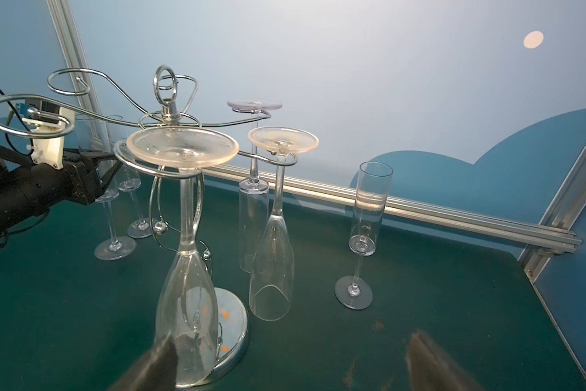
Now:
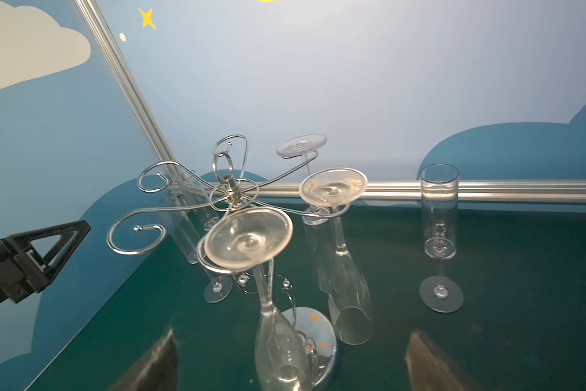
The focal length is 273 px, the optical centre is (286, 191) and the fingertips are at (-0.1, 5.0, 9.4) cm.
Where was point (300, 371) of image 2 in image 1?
[207, 330]
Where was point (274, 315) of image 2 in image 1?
[193, 257]
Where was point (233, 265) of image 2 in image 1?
[163, 160]
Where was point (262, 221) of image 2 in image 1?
[203, 141]
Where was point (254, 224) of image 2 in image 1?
[193, 142]
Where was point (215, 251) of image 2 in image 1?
[142, 148]
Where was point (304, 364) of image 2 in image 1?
[213, 326]
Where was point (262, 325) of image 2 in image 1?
[175, 266]
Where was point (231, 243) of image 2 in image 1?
[162, 150]
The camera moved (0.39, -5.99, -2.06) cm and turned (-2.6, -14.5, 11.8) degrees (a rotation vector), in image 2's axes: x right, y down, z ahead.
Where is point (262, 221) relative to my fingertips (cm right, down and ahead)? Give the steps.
Match in image 1: (203, 141)
Lens distortion: small
Corrected for the turn = (203, 141) rotated by (2.6, 14.5, -11.8) degrees = (264, 141)
Shift in y = 141 - 221 = -80 px
Pixels from centre = 141 - 191 = -50 px
Depth = (focal length * move down - pixels from centre * move ahead) / shift = (273 * (-5.99) - (-50) * (-2.06)) / (-80) = (-1635.27 - 103) / (-80) = -1738.27 / (-80) = 21.7 cm
Right of the camera = (x - centre x) * depth / focal length = (262 - 286) * 21.7 / 273 = -1.9 cm
Down from the camera = (y - centre y) * depth / focal length = (221 - 191) * 21.7 / 273 = 2.4 cm
From the fingertips = (right, down, depth) - fingertips = (-1.9, 2.4, 21.7) - (-0.1, 5.0, 9.4) = (-1.8, -2.6, 12.3) cm
Between the fingers? no
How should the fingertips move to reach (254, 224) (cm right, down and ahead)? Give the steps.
Match in image 1: (193, 142)
Lens distortion: small
Corrected for the turn = (193, 142) rotated by (2.6, 14.5, -11.8) degrees = (256, 144)
Shift in y = 144 - 224 = -80 px
Pixels from centre = 144 - 191 = -47 px
Depth = (focal length * move down - pixels from centre * move ahead) / shift = (273 * (-5.99) - (-47) * (-2.06)) / (-80) = (-1635.27 - 96.82) / (-80) = -1732.09 / (-80) = 21.7 cm
Right of the camera = (x - centre x) * depth / focal length = (254 - 286) * 21.7 / 273 = -2.5 cm
Down from the camera = (y - centre y) * depth / focal length = (224 - 191) * 21.7 / 273 = 2.6 cm
From the fingertips = (right, down, depth) - fingertips = (-2.5, 2.6, 21.7) - (-0.1, 5.0, 9.4) = (-2.4, -2.4, 12.3) cm
Between the fingers? no
